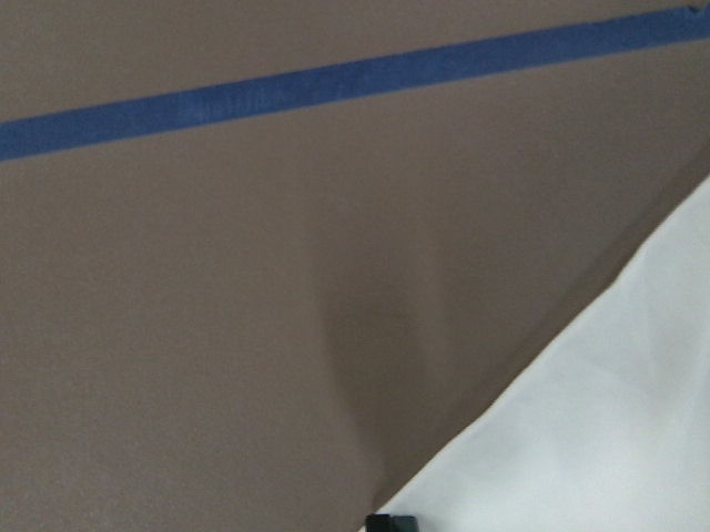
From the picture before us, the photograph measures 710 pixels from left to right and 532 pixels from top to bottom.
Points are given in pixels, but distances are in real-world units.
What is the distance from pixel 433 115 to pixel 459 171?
0.017 m

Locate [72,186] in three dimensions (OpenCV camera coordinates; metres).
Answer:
(-0.077, -0.022, 0.140)

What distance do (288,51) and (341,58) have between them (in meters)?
0.014

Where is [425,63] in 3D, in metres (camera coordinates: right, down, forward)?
(0.020, -0.058, 0.144)

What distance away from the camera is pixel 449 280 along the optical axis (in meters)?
0.150

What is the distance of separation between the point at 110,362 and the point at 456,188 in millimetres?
110

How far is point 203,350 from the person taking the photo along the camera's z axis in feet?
0.480

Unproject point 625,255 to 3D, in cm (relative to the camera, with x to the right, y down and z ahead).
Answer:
(8.1, -0.4, 15.4)

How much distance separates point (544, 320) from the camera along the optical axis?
15.4cm

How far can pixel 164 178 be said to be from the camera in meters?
0.142

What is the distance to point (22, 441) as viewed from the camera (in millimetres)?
145

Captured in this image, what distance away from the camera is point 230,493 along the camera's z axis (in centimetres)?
15.0

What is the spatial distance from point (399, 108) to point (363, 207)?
30 mm

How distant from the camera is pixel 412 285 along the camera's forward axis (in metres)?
0.149

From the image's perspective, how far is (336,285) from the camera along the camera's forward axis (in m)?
0.148

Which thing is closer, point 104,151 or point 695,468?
point 104,151

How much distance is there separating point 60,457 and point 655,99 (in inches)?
7.87

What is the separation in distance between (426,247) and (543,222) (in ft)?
0.115

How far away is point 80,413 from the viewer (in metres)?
0.145
